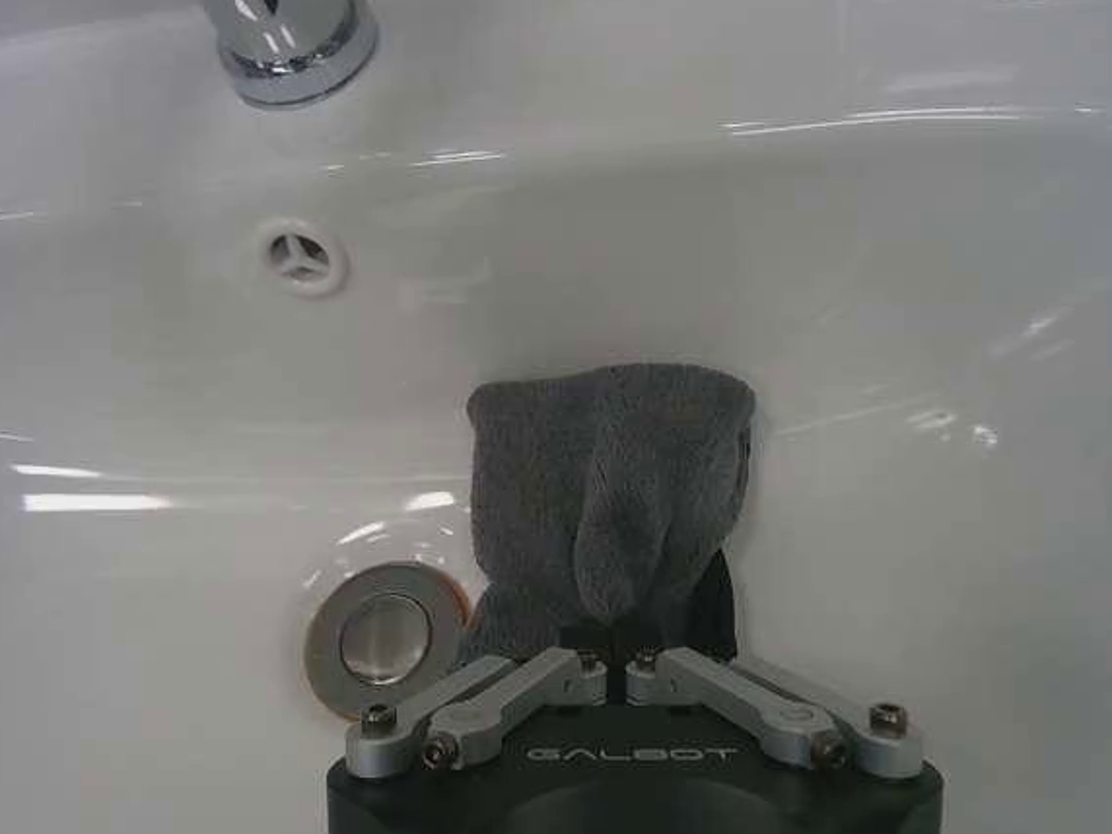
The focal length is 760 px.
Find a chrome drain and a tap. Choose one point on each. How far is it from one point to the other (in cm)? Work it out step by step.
Chrome drain: at (380, 640), depth ≈ 26.4 cm
Tap: at (290, 35), depth ≈ 21.0 cm
Offset across the image ≈ 18.2 cm
Depth offset = 26.4 − 21.0 = 5.4 cm
Total distance = √(offset across the image² + depth offset²) = √(18.2² + 5.4²) = 19.0 cm
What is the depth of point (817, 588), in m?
0.248
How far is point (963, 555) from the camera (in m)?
0.238
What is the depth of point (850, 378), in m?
0.237
